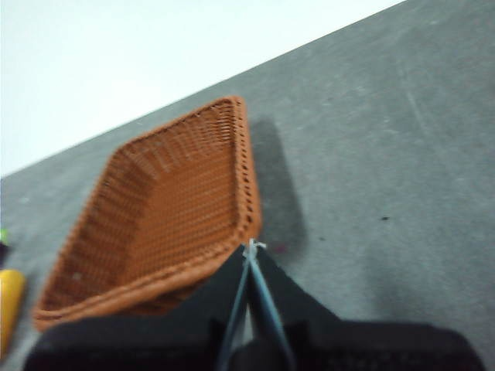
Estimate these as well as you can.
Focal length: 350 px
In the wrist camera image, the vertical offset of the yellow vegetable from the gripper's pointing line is 18 centimetres down.
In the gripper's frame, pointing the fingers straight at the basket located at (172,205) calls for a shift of 10 centimetres left and 10 centimetres down.
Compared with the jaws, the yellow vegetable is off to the left.
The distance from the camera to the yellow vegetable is 40 centimetres.
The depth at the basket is 41 centimetres.
